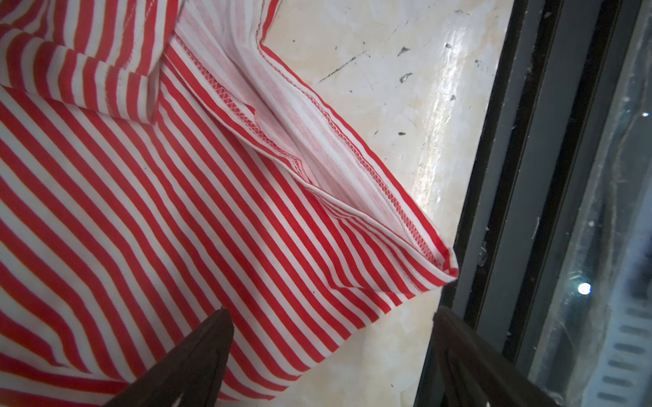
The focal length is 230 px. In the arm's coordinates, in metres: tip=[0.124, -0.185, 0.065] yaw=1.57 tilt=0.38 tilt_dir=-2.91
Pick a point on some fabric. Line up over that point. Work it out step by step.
Fabric: pixel (193, 190)
Going straight down, the gripper lands at: (335, 272)
Gap right in the picture ~ -0.088 m
Gap up in the picture ~ 0.051 m
Picture right, in the arm's axes = (cos(yaw), sin(yaw)) = (cos(1.57), sin(1.57)) = (0.001, 1.000)
Picture up, in the arm's axes = (-sin(yaw), cos(yaw)) = (-1.000, 0.001)
Move = gap right * picture right + gap up * picture up = -0.088 * (0.001, 1.000) + 0.051 * (-1.000, 0.001) = (-0.051, -0.088) m
Target = tip + move = (0.124, -0.185) + (-0.051, -0.088) = (0.073, -0.273) m
Length of the move = sqrt((-0.051)**2 + (-0.088)**2) = 0.102 m
Lined up to begin with (within 0.02 m)? 0.102 >= 0.02, so no
